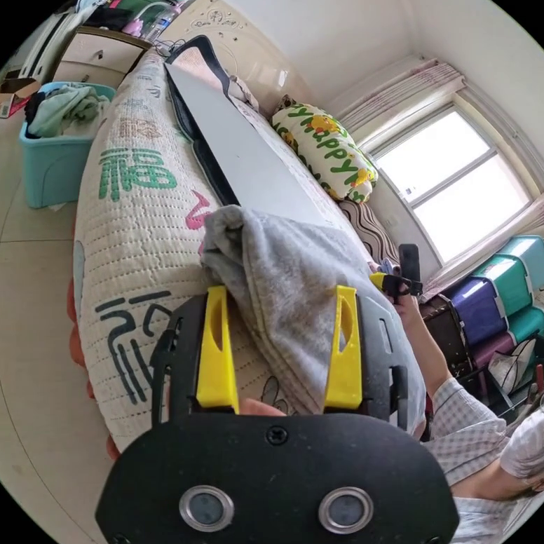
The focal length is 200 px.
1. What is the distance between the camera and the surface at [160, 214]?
0.7 feet or so.
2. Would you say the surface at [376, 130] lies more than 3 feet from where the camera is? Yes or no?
yes
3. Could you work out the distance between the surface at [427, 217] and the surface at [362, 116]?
Roughly 5.1 feet.
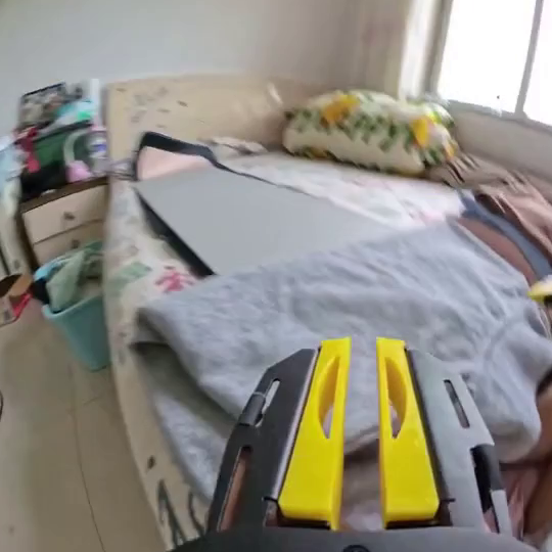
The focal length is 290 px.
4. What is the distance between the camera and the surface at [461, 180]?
5.4 feet or so.
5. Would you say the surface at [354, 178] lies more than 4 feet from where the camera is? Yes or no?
yes
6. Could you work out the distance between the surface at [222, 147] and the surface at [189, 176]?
Roughly 2.2 feet.
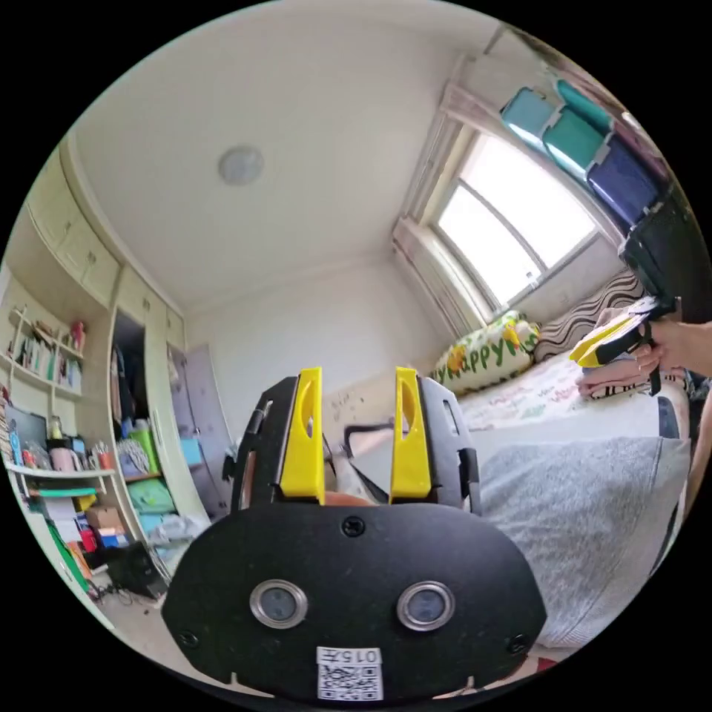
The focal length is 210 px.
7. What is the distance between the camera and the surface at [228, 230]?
7.3 feet or so.
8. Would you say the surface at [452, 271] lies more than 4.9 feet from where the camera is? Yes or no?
yes
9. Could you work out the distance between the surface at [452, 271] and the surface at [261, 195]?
Roughly 9.2 feet.
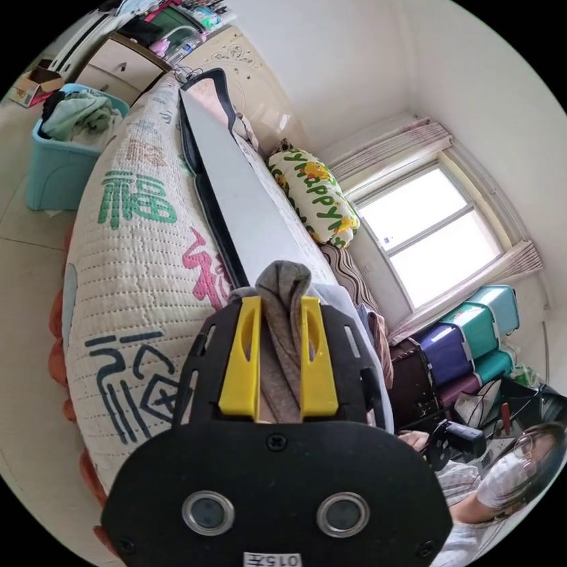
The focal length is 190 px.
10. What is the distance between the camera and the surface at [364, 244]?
7.7 feet or so.
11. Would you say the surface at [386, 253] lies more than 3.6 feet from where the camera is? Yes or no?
yes
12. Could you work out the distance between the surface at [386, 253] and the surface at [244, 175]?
Roughly 7.2 feet.
